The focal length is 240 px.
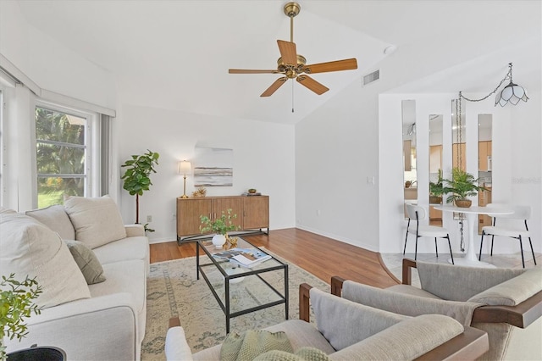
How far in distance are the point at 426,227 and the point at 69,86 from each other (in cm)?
509

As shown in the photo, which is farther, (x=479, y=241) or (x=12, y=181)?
(x=479, y=241)

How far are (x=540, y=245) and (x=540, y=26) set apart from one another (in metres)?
2.99

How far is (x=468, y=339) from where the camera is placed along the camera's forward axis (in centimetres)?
61

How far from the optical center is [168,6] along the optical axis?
252 cm

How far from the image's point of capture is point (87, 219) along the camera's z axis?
2.38m

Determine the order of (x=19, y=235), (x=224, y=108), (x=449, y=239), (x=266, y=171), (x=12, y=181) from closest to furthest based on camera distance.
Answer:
(x=19, y=235)
(x=12, y=181)
(x=449, y=239)
(x=224, y=108)
(x=266, y=171)

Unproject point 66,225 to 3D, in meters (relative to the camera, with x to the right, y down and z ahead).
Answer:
(-1.83, 0.40, 2.17)

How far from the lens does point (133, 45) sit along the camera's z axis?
2979mm

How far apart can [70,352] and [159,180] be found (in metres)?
3.71

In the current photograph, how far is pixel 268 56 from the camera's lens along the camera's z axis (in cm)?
352

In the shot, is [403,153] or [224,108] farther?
[224,108]

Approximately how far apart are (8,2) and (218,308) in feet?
11.0

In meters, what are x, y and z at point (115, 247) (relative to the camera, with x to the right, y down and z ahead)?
(-1.50, 0.65, 2.35)

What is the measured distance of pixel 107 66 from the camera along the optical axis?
336 cm

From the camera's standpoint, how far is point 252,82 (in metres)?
4.09

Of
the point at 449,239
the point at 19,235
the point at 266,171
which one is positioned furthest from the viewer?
the point at 266,171

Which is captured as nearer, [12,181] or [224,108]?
[12,181]

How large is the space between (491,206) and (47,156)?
19.8 feet

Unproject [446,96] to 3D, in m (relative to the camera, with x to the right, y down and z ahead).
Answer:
(2.74, -1.31, 3.79)

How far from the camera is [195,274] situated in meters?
2.95

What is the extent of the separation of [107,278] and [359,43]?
13.1 ft

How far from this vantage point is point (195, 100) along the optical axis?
14.3ft
